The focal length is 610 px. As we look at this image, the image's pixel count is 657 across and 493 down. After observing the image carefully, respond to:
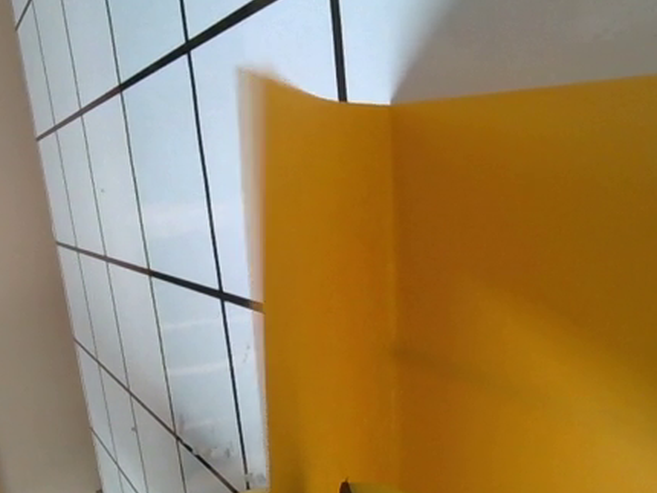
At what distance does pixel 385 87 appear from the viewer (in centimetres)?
14.7

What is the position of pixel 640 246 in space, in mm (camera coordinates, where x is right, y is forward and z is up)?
(51, 101, 0)

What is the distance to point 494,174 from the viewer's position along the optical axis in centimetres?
12.3

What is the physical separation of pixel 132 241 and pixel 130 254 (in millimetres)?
12

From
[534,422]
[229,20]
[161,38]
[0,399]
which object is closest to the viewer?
[534,422]

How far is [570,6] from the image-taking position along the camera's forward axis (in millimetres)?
105

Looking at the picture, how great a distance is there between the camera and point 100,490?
662 mm

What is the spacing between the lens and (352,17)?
153 mm

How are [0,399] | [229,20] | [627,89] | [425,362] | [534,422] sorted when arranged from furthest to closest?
[0,399]
[229,20]
[425,362]
[534,422]
[627,89]

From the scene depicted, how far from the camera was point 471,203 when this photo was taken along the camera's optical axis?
0.13 m

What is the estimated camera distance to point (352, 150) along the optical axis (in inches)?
4.78

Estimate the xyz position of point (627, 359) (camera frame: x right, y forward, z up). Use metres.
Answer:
(0.052, 0.105, -0.020)

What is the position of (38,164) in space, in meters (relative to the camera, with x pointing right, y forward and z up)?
(-0.293, 0.604, 0.083)

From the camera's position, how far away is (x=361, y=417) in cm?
12.5

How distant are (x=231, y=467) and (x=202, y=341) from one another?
63mm

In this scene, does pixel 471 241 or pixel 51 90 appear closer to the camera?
pixel 471 241

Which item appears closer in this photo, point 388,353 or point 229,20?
point 388,353

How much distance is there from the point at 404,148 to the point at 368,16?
0.03 meters

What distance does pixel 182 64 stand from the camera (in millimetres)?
246

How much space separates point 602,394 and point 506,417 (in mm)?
25

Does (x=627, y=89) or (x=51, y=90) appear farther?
(x=51, y=90)

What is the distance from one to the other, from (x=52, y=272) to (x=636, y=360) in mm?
615

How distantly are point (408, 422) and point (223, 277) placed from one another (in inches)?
4.61
